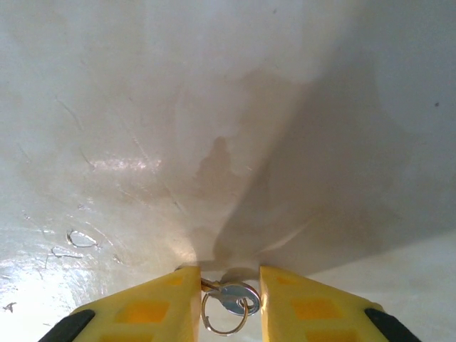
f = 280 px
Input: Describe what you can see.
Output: I see a pale, glossy surface with scratches, a few dark specks and a broad shadow across the right side. Two yellow gripper fingers reach in from the bottom, and a small metal item with a ring is between their tips. Bright light reflects off the surface on the left.
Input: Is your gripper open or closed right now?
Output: It is partly open, with a narrow gap between the fingers.
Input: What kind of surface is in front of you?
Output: A pale, shiny, scuffed surface
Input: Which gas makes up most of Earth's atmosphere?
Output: Nitrogen
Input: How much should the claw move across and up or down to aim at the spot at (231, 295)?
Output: 0.1 centimeters to the right, 0.5 centimeters down
